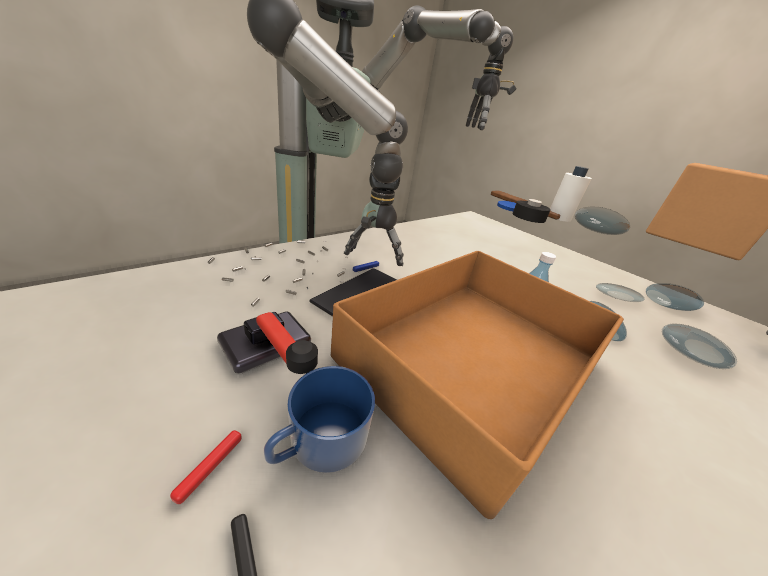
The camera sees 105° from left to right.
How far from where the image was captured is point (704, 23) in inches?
60.75

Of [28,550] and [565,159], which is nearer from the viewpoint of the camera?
[28,550]

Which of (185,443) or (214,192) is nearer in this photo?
(185,443)

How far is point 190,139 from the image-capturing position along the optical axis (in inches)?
72.74

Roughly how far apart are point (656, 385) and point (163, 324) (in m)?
0.983

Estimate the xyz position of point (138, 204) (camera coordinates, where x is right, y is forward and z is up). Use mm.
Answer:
(-1520, 1834, 517)

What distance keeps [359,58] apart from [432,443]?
2.748 meters

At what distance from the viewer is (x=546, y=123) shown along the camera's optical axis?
2.186 meters

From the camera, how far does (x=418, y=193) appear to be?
10.698ft

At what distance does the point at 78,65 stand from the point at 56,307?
5.438ft

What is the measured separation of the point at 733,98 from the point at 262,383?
99.92 inches

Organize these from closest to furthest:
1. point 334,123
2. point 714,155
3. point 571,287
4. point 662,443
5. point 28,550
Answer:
point 28,550 < point 662,443 < point 571,287 < point 334,123 < point 714,155

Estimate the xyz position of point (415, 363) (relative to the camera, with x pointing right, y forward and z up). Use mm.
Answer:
(59, 553, -141)

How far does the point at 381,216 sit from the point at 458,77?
2578mm

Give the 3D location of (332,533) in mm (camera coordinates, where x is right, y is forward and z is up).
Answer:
(-57, 327, -271)

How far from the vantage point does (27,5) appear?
4.165ft

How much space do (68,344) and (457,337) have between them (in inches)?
27.36

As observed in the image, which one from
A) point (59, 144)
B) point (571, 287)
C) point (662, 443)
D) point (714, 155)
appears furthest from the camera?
point (714, 155)

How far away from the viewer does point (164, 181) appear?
1.863 metres

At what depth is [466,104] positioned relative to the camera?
8.532 feet

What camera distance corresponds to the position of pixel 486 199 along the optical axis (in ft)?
8.818

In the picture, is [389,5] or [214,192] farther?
[389,5]

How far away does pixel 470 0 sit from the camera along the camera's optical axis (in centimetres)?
235.9
